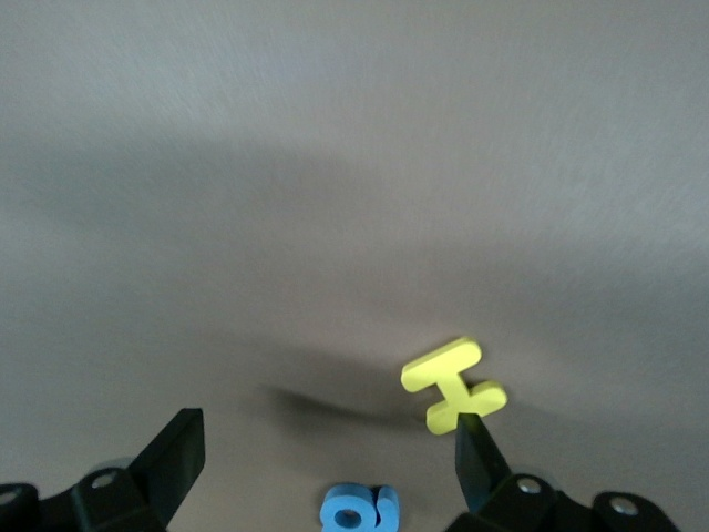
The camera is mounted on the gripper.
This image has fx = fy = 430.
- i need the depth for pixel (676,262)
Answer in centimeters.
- 15 centimeters.
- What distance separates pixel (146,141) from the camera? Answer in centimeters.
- 17 centimeters.
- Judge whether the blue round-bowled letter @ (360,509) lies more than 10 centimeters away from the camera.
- Yes.
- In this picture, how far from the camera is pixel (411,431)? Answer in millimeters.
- 178 millimeters.
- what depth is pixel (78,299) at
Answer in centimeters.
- 18 centimeters.
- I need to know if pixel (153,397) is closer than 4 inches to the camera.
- No.
